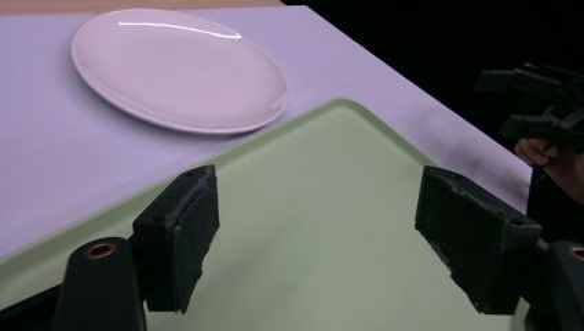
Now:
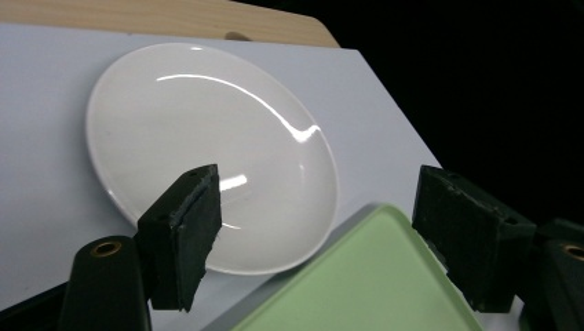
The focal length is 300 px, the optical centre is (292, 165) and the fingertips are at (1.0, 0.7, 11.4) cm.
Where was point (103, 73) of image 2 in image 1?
[77, 28]
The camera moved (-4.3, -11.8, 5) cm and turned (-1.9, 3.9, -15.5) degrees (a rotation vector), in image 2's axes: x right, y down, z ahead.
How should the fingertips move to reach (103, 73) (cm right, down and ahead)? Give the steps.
Match in image 1: (77, 28)
Lens distortion: small
With the camera's turn undone = (77, 28) rotated by (1.9, -3.9, 15.5) degrees = (90, -51)
Shift in y = -51 − 73 = -124 px
Pixels from centre = -51 − 165 = -216 px
Depth = (focal length × move down − pixels from centre × move ahead) ÷ shift = (300 × (-11.8) − (-216) × 5) ÷ (-124) = (-3540 − (-1080)) ÷ (-124) = -2460 ÷ (-124) = 19.8 cm
Right of the camera = (x − centre x) × depth ÷ focal length = (103 − 292) × 19.8 ÷ 300 = -12.5 cm
Down from the camera = (y − centre y) × depth ÷ focal length = (73 − 165) × 19.8 ÷ 300 = -6.1 cm
From the fingertips = (right, down, depth) − fingertips = (-12.5, -6.1, 19.8) − (1.0, 0.7, 11.4) = (-13.5, -6.8, 8.4) cm
Would closing now pinch that exact spot? no
